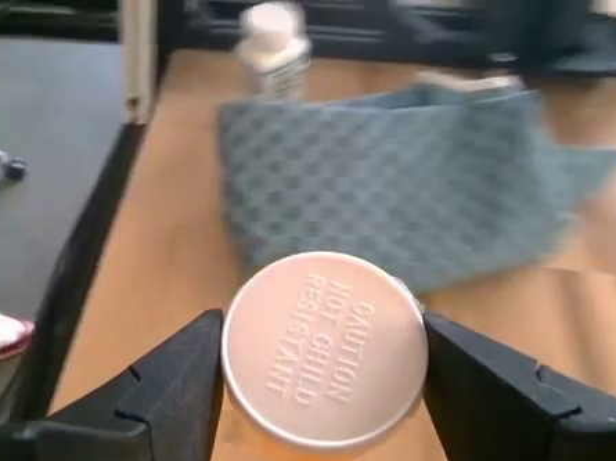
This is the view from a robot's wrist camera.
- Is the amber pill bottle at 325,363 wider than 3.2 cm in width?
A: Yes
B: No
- A: Yes
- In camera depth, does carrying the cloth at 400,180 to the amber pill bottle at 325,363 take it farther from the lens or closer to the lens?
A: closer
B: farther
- A: closer
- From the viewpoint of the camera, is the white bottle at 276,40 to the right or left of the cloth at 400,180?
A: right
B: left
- B: left
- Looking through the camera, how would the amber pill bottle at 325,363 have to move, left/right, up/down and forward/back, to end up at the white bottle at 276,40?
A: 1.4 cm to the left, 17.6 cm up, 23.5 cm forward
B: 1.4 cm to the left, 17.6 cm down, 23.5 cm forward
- A: 1.4 cm to the left, 17.6 cm up, 23.5 cm forward
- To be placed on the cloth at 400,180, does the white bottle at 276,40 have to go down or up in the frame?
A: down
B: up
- A: down
